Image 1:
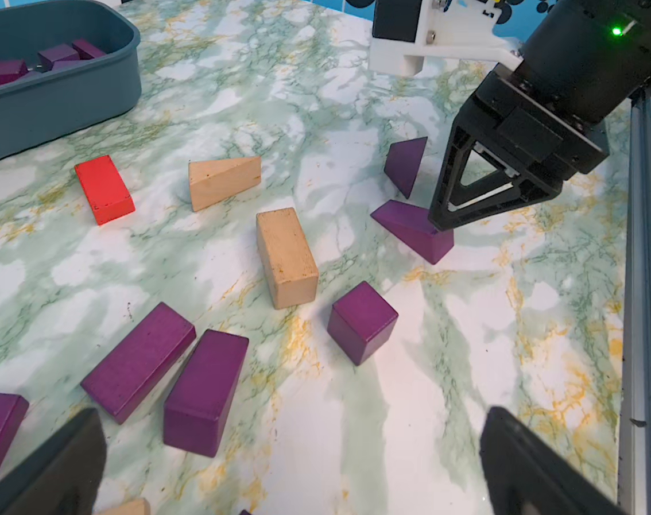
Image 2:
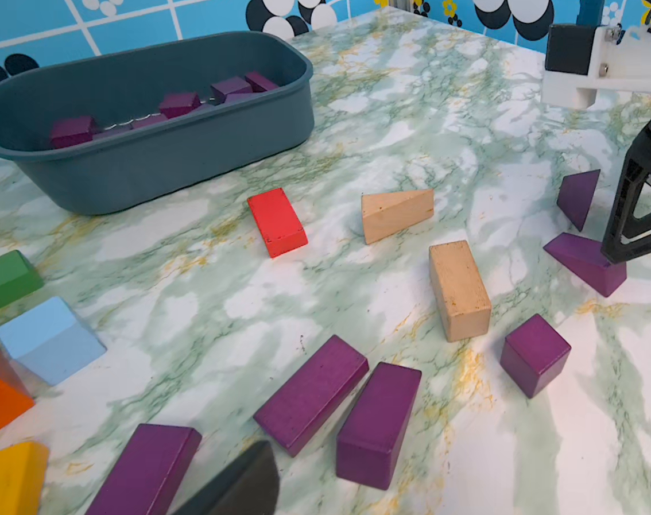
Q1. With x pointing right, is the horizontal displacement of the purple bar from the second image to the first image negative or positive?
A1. negative

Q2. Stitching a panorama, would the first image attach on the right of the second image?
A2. yes

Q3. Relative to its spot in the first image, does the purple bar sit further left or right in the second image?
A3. right

